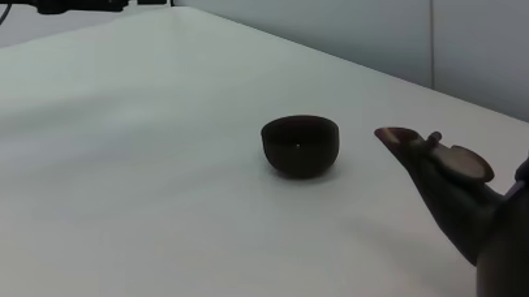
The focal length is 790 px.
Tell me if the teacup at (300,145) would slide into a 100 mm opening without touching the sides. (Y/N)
Y.
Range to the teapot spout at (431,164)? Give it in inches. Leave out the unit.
13
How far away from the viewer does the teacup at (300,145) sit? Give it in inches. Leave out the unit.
20
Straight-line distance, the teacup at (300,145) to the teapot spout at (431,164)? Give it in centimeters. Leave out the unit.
17
